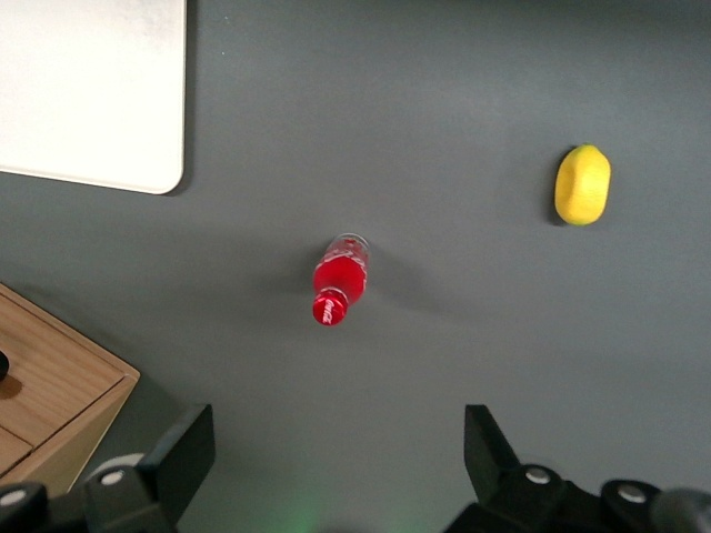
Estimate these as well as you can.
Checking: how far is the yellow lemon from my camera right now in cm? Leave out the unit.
44.7
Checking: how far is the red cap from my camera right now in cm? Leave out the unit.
34.9
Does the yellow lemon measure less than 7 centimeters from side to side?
yes
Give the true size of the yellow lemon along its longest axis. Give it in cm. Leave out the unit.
8.7
